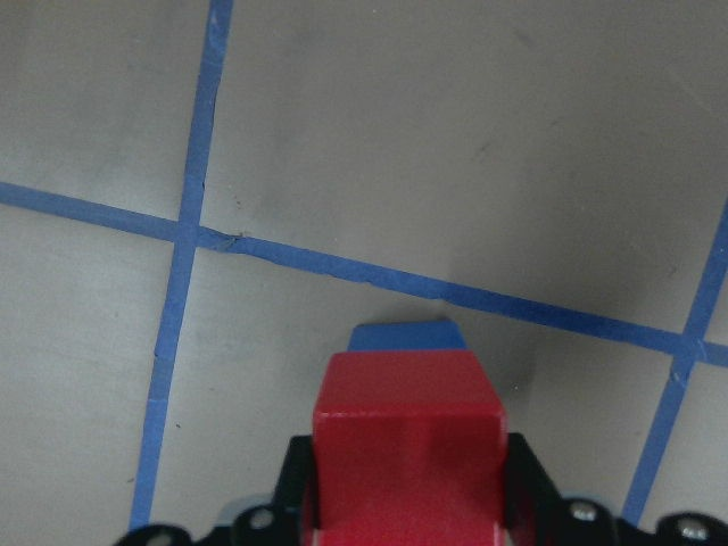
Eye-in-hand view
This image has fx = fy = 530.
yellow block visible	No
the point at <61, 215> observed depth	245mm
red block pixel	<406, 438>
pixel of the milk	Can't see any milk
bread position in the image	Can't see any bread
